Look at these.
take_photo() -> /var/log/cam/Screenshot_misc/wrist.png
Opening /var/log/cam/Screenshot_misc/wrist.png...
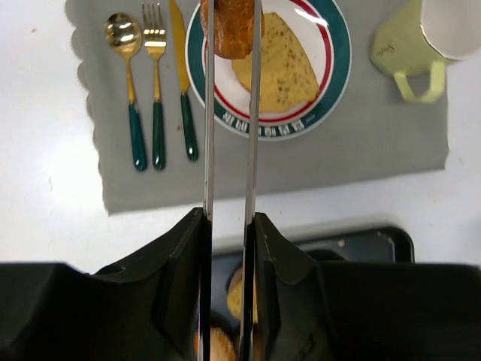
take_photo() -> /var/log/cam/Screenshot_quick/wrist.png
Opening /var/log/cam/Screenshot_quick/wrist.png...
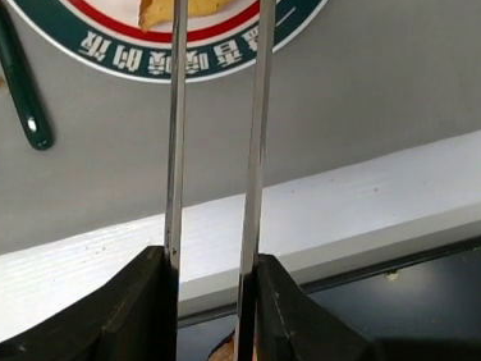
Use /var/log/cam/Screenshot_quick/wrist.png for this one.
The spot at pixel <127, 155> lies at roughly 29.3 cm from the camera.
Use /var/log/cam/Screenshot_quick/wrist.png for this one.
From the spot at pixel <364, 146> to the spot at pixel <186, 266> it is 13.4 cm.
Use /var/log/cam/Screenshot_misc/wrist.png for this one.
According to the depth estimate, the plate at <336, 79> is 36.5 cm from the camera.
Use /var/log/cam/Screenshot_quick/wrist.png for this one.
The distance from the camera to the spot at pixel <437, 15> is 28.7 cm.
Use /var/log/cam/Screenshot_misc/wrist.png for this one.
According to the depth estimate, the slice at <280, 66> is 34.3 cm from the camera.
